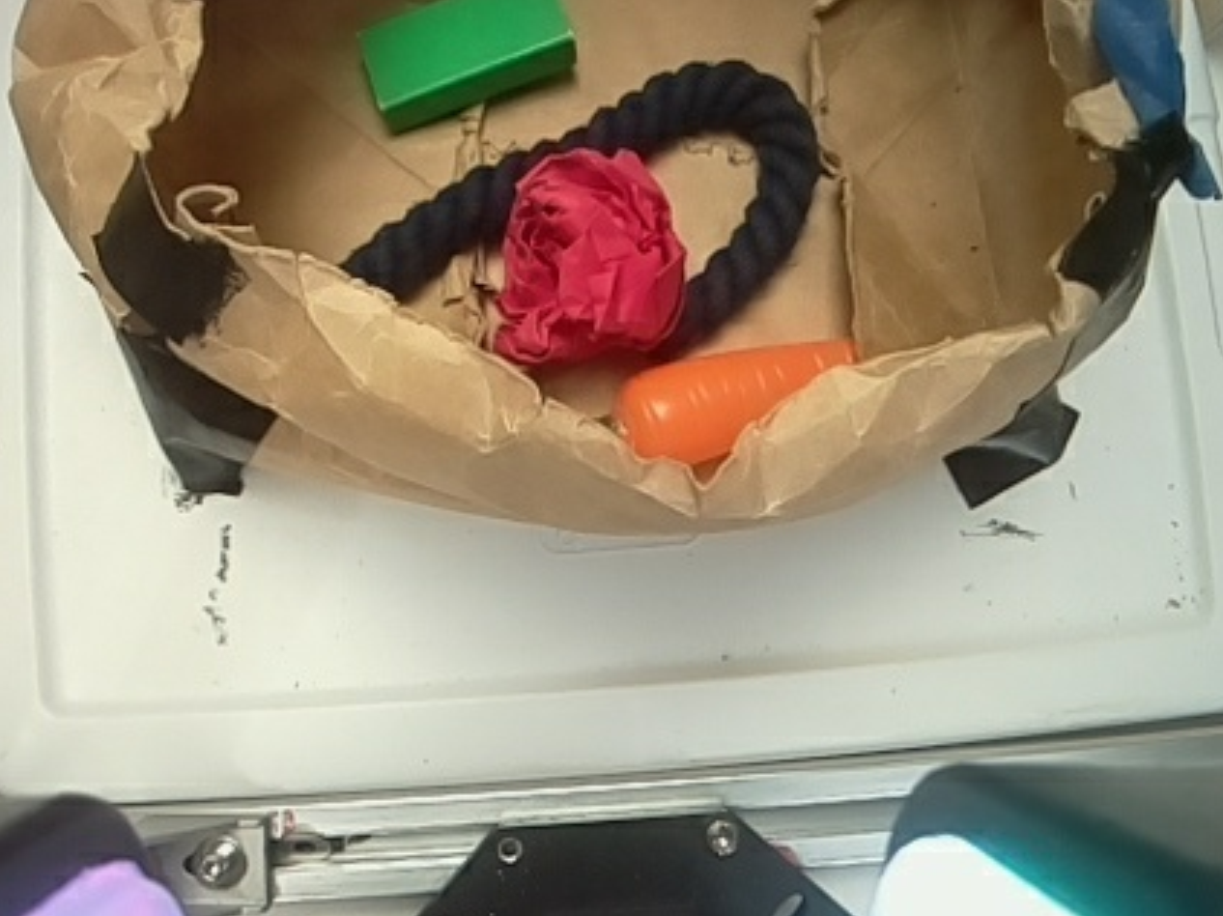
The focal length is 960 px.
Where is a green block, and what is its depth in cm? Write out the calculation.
Pixel: (465, 44)
Endpoints: (366, 82), (567, 15)
Apparent span = sqrt((567 - 366)^2 + (82 - 15)^2) = 212 px
Physical span ≈ 6.2 cm
Depth = focal length * physical span / apparent span = 960 * 6.2 / 212 = 28.1 cm
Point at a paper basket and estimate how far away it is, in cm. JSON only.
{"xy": [482, 433], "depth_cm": 15.7}
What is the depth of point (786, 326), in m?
0.284
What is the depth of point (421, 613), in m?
0.283
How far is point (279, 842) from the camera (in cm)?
27.5
